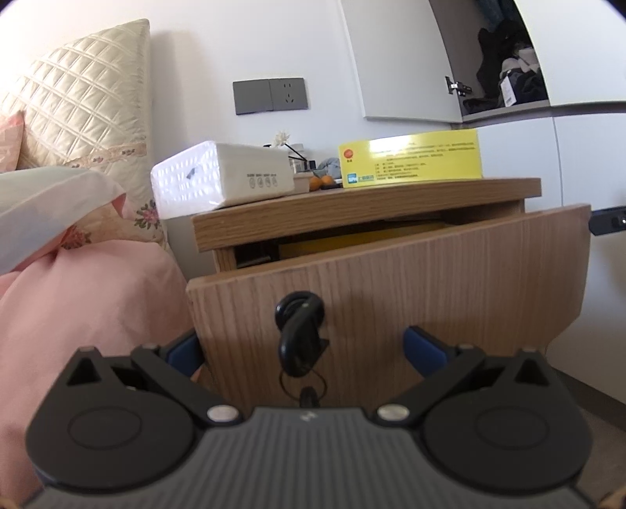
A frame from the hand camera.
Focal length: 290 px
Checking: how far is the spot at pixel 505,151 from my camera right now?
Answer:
Depth: 0.603 metres.
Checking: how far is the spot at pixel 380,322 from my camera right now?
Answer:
Depth: 0.138 metres.
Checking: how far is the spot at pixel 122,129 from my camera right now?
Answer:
Depth: 0.401 metres.
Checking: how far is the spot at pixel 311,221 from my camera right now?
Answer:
Depth: 0.206 metres.
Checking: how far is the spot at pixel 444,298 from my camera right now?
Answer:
Depth: 0.148 metres.
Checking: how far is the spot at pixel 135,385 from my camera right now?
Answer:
Depth: 0.075 metres.
